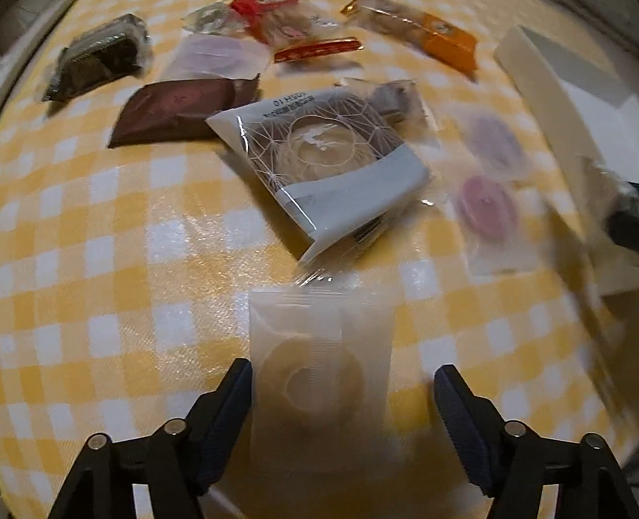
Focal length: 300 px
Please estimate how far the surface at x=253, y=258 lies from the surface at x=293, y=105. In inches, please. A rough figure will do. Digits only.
3
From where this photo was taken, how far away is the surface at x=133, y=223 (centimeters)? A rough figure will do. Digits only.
13
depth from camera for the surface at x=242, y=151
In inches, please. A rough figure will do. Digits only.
5
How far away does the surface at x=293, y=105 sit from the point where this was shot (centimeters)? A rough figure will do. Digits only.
13
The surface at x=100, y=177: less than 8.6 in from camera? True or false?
True
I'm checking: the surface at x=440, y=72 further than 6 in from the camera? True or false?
True
